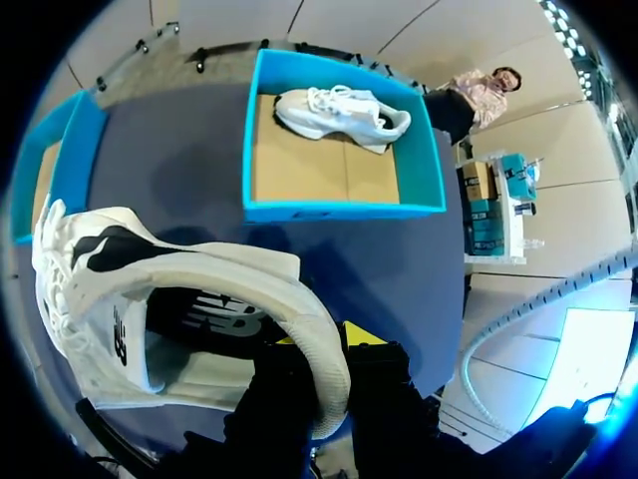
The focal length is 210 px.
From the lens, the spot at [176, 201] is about 305 mm away.
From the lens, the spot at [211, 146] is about 328 mm away.
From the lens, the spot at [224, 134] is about 338 mm away.
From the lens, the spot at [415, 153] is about 432 mm away.
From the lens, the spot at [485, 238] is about 1228 mm away.
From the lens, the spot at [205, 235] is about 329 mm away.
